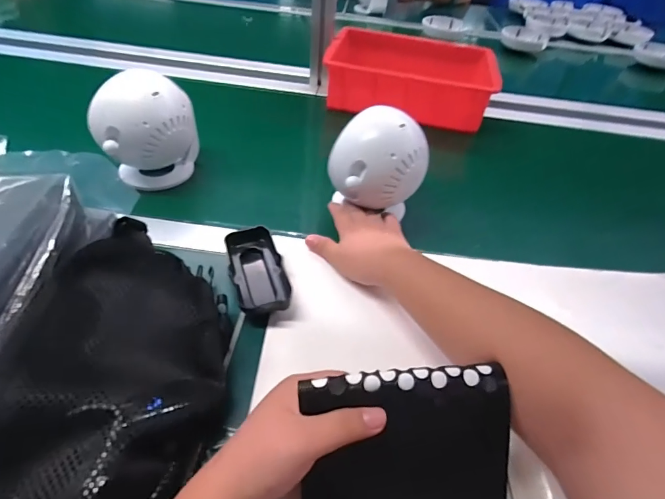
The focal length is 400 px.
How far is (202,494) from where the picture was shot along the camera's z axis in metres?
0.230

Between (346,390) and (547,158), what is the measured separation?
2.641 feet

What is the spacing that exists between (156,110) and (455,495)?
46.7 cm

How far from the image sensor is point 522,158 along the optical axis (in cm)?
89.5

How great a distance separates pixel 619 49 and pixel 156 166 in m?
1.166

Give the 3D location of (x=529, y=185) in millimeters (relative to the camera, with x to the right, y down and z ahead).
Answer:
(436, -142, 885)

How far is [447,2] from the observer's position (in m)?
1.283

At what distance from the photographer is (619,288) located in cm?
44.1

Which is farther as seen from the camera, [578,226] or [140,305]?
[578,226]

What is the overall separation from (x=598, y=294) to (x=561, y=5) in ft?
3.950

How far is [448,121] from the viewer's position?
68.5 cm

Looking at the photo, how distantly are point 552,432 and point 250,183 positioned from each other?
76.8 cm

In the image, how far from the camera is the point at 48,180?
1.134 feet

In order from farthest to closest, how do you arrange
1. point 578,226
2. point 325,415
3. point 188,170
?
point 578,226 > point 188,170 > point 325,415

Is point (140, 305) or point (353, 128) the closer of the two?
point (140, 305)

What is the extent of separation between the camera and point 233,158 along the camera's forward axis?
0.871 m

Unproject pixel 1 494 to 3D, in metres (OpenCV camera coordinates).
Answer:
(-0.186, 0.138, 0.225)

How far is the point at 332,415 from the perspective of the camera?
24.2cm

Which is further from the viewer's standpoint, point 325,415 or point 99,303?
point 99,303

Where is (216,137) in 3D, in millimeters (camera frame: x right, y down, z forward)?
(-247, -238, 849)

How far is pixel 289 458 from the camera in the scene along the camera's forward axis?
8.99 inches

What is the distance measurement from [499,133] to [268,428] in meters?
0.884

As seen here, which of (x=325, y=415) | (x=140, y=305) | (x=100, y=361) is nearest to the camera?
(x=325, y=415)
